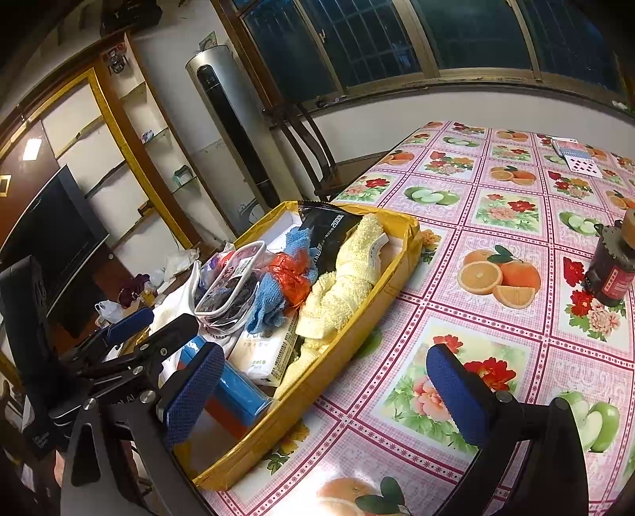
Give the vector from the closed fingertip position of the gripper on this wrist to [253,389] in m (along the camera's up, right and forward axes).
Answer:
(-0.046, -0.051, 0.024)

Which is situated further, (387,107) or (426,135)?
(387,107)

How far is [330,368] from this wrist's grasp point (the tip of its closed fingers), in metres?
0.052

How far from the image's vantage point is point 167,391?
67 mm

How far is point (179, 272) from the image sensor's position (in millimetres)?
1546

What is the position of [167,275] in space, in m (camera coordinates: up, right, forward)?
(-0.015, -1.179, 1.568)

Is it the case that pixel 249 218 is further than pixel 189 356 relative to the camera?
Yes

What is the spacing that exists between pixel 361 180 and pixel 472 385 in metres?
0.409

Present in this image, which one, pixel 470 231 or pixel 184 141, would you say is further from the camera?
pixel 184 141

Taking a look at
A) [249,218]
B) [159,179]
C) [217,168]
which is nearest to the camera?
[159,179]

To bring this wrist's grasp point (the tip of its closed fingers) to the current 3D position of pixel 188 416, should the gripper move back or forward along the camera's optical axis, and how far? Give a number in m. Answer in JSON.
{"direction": "back", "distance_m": 0.060}

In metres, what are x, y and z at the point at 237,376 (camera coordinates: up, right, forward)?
(-0.075, -0.062, 0.158)

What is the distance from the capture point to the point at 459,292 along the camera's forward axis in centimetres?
20.5

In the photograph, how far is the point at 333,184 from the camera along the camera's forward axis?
123.6cm

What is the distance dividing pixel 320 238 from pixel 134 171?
6.323 feet

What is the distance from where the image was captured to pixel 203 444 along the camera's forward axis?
158 mm

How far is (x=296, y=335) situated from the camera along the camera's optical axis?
192 mm

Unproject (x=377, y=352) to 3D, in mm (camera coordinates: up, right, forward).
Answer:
(-66, 45, 195)

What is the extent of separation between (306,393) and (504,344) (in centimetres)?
16.0

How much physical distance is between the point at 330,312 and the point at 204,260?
1.644 meters

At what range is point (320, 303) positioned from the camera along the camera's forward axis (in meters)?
0.181

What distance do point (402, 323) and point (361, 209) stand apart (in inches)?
5.85

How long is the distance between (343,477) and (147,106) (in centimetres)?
229.1

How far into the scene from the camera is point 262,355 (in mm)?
170

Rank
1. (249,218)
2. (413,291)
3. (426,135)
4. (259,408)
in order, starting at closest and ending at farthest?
(259,408), (413,291), (426,135), (249,218)

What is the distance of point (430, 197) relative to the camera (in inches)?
12.84

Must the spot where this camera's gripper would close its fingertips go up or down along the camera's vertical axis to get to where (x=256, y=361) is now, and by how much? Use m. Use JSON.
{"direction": "down", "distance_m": 0.029}
